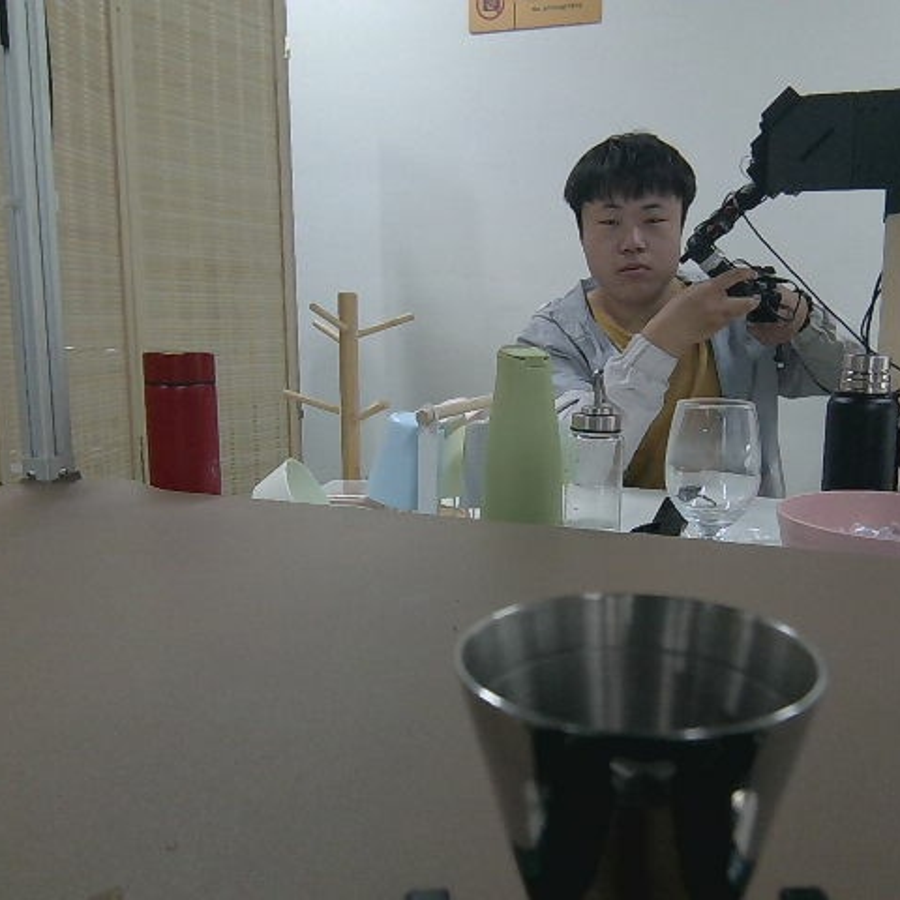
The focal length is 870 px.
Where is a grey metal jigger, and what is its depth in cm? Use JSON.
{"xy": [638, 717], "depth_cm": 13.2}
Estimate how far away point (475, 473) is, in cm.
81.9
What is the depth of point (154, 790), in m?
0.29
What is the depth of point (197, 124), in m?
1.70
